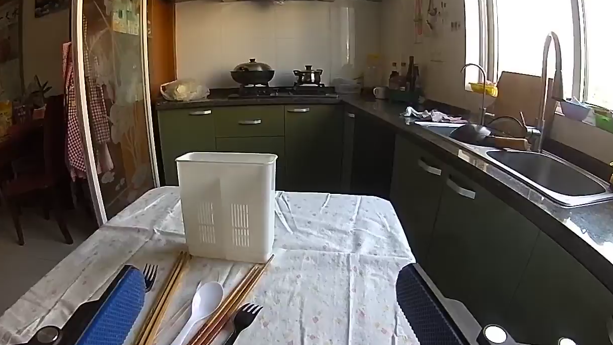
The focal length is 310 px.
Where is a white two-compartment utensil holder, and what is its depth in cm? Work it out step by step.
Position in the image: (225, 189)
Opposite edges: (181, 205), (273, 208)
Apparent span = sqrt((273 - 181)**2 + (208 - 205)**2) = 92 px
Real span ~ 13.9 cm
Depth = focal length * real span / apparent span = 310 * 13.9 / 92 = 46.8 cm
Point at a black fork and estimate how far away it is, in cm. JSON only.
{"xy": [242, 319], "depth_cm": 35.0}
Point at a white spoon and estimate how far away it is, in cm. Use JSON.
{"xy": [209, 293], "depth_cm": 39.4}
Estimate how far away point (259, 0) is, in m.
2.241
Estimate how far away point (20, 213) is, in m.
2.141
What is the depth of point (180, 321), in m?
0.355
